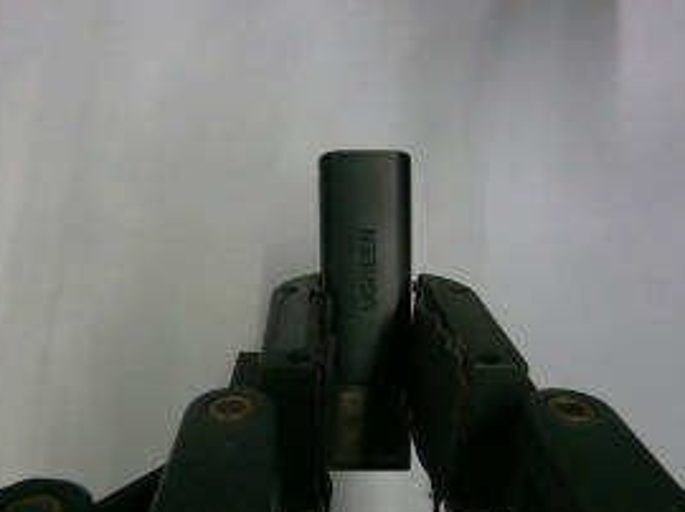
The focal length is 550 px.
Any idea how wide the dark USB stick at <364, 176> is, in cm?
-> 1.3 cm
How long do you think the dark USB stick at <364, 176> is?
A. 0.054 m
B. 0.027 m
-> A.
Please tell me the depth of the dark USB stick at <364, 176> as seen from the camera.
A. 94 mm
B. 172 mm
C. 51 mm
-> A.
